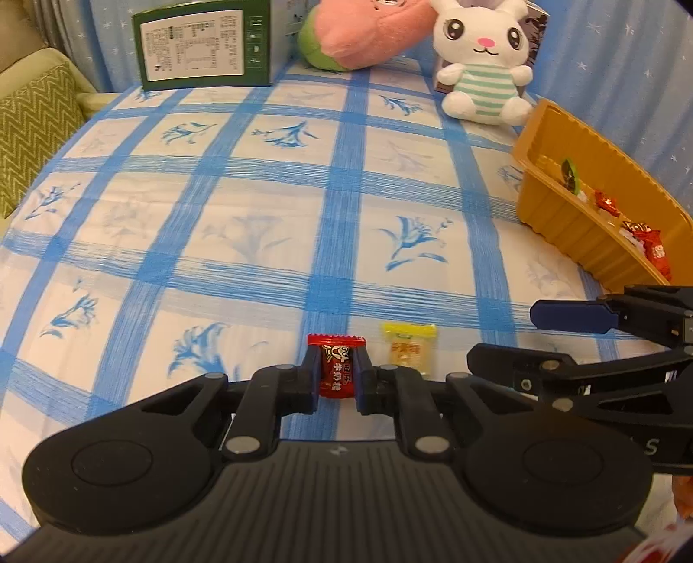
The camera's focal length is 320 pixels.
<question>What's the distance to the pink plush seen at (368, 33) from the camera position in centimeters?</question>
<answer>33.4</answer>
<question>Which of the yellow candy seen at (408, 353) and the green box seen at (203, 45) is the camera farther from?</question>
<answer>green box</answer>
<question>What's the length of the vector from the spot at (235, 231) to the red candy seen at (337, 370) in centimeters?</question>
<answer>13.0</answer>
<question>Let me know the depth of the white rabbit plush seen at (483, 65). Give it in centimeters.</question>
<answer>29.4</answer>
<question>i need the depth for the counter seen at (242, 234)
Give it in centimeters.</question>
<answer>22.3</answer>
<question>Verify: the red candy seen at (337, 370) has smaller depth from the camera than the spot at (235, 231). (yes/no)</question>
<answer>Yes</answer>
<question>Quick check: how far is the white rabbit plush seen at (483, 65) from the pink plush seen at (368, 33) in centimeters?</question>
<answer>15.2</answer>
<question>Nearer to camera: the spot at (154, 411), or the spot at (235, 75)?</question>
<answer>spot at (154, 411)</answer>
